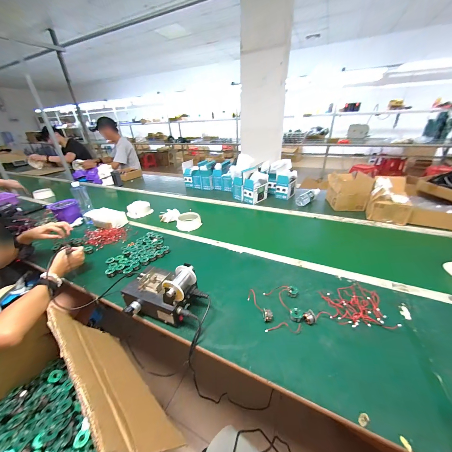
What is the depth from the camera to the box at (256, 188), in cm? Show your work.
Opposite edges: (253, 168), (253, 204)
Physical span across the line of sight ≈ 23.4 cm
Span in pixels = 204 - 168 = 36 px
Focal length ≈ 190 px
Distance = focal length × physical span / span in pixels = 190 × 23.4 / 36 = 123.5 cm
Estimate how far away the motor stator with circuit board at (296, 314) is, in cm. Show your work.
Opposite edges: (296, 308), (296, 322)
Physical span across the line of sight ≈ 3.9 cm
Span in pixels = 322 - 308 = 14 px
Distance = focal length × physical span / span in pixels = 190 × 3.9 / 14 = 52.9 cm
